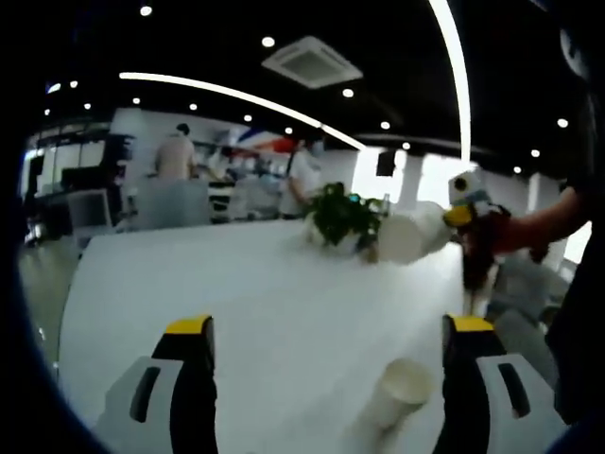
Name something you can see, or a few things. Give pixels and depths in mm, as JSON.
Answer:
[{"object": "white table", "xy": [284, 303], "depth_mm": 472}, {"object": "potted plant", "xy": [342, 219], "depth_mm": 819}]

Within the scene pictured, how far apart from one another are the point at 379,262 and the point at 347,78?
2329mm

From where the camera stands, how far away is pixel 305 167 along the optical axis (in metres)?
1.598

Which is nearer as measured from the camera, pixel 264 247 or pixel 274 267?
pixel 274 267

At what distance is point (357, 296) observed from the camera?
1.839ft

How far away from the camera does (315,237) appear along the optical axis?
3.243ft

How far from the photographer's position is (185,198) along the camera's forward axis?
2.898ft

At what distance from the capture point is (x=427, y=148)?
14.970 feet

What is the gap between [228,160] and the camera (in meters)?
4.440

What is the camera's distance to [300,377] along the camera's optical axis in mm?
264

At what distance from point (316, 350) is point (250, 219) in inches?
73.55

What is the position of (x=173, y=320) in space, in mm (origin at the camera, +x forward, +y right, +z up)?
(303, -308, -182)

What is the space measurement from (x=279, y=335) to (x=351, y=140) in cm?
577.5

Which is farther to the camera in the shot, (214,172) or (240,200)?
(214,172)

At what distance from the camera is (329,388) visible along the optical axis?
250mm

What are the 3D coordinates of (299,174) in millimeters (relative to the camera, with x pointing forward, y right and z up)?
(1568, -184, 464)

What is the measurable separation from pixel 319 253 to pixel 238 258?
349mm

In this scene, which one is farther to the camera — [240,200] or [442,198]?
[442,198]
